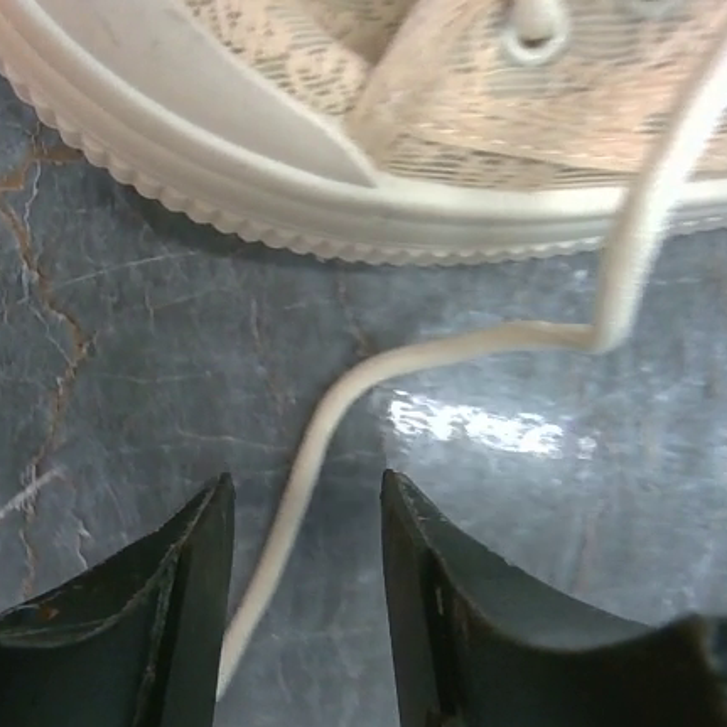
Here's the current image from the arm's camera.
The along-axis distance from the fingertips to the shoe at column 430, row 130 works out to 1.0 centimetres.
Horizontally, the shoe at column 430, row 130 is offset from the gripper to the right.
